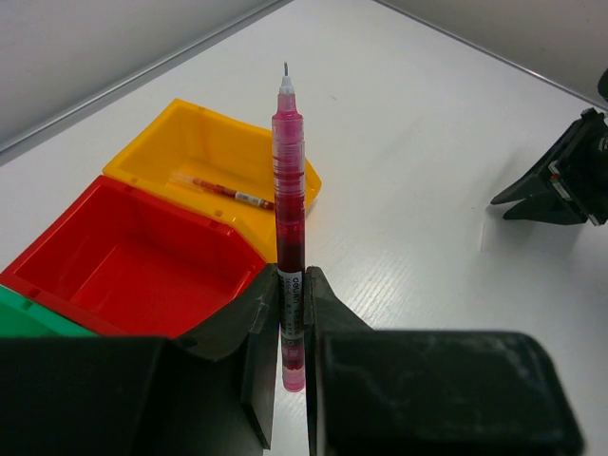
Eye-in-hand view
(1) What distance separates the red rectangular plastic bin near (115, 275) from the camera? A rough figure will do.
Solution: Approx. 14 inches.
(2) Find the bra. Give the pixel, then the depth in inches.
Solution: I don't see any bra in this image.
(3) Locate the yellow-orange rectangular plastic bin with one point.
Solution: (162, 142)
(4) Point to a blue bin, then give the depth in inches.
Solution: I can't spot any blue bin.
